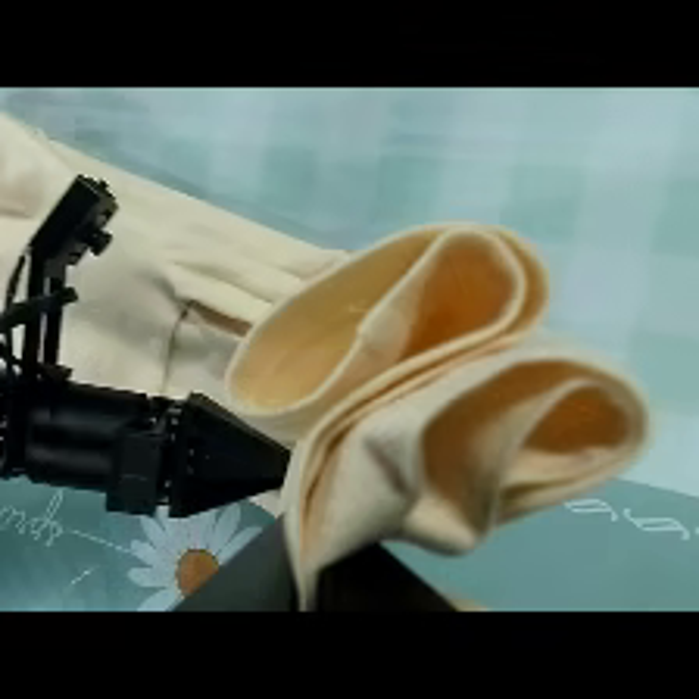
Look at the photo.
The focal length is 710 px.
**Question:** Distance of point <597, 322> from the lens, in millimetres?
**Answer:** approx. 379 millimetres

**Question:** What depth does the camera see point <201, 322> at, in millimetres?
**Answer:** approx. 483 millimetres

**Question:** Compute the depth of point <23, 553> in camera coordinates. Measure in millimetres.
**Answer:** approx. 551 millimetres

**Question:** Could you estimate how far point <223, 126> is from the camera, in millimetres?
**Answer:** approx. 468 millimetres

